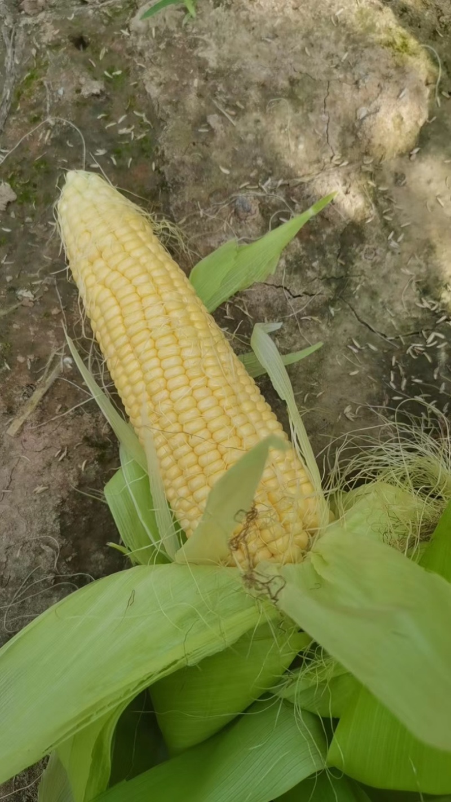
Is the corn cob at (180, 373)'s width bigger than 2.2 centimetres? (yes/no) yes
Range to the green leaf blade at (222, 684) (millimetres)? Looks like 278 millimetres.
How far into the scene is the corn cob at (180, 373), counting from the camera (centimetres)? Close to 29.3 centimetres.
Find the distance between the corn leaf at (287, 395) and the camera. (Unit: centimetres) The camera is 30.3 centimetres from the corn leaf at (287, 395).
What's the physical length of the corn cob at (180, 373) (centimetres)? 17.8 centimetres, roughly.
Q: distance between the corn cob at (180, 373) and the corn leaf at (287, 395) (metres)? 0.045 metres
